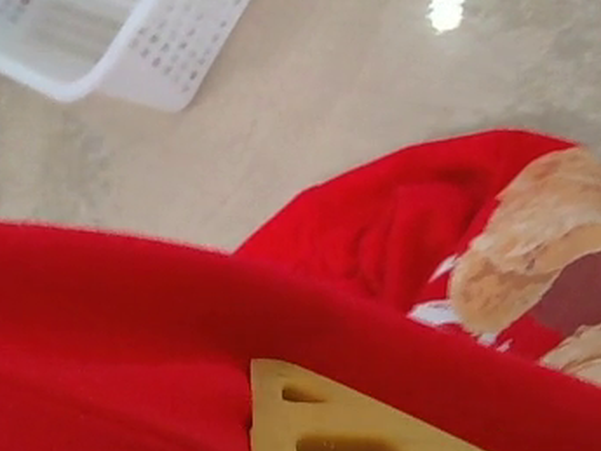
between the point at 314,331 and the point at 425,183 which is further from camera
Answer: the point at 425,183
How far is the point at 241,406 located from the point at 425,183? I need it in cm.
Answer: ~27.9cm
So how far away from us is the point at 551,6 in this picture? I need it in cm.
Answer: ~37.3cm
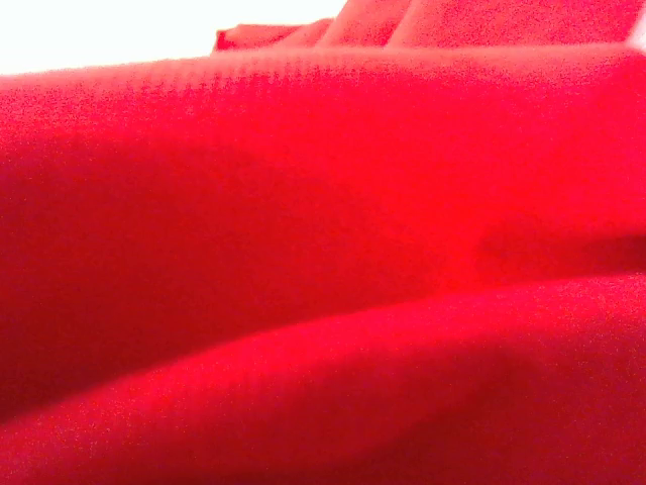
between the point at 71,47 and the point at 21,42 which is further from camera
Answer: the point at 21,42
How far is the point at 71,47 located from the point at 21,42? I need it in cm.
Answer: ~8.5cm
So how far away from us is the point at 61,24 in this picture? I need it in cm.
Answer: ~29.0cm
